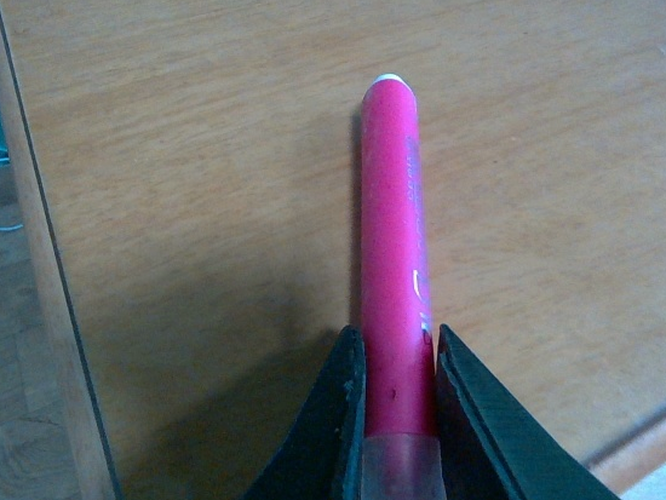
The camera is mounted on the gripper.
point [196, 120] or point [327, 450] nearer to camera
Point [327, 450] is closest.
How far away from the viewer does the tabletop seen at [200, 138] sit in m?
Maybe 0.144 m.
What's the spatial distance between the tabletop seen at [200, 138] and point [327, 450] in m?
Around 0.106 m.
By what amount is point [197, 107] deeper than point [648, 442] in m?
That's about 0.045 m.
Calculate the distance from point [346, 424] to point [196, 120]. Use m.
About 0.110 m, straight-line.
